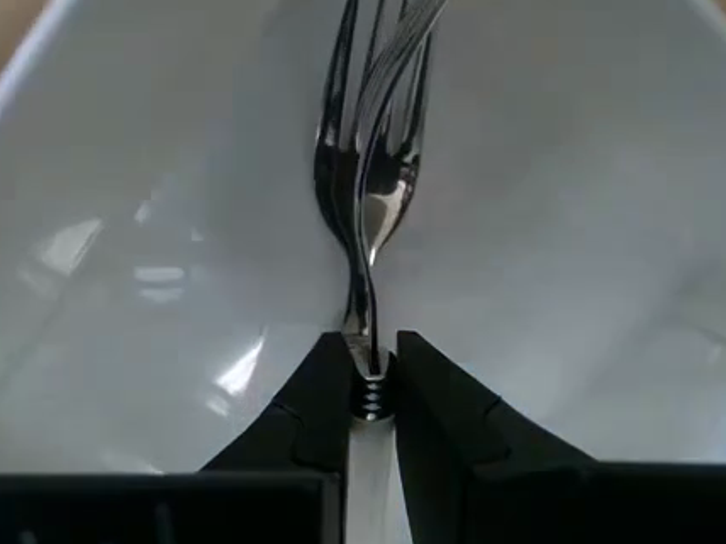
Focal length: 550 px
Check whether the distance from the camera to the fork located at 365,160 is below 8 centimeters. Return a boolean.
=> False
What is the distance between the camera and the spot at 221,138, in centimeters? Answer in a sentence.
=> Judging by eye, the spot at 221,138 is 12 centimeters from the camera.
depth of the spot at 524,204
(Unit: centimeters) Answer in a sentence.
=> The depth at the spot at 524,204 is 13 centimeters.
